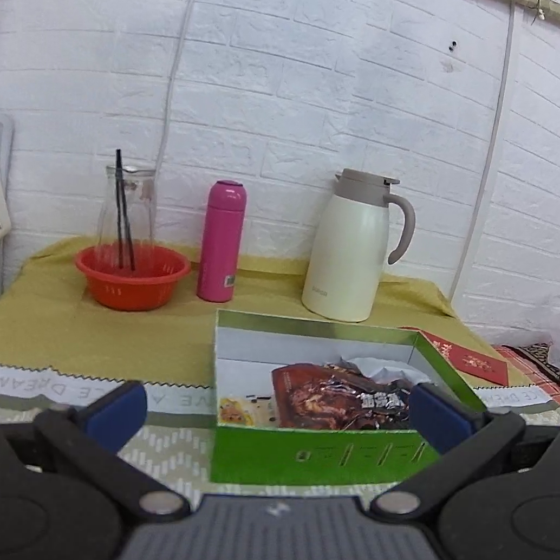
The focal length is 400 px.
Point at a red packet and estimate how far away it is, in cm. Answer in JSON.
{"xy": [466, 360], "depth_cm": 62.1}
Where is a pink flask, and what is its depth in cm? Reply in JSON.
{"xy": [225, 211], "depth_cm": 62.1}
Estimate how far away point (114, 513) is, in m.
0.052
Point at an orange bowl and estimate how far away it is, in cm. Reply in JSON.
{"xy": [117, 292], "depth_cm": 54.0}
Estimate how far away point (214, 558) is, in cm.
4.5
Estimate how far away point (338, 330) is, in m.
0.503
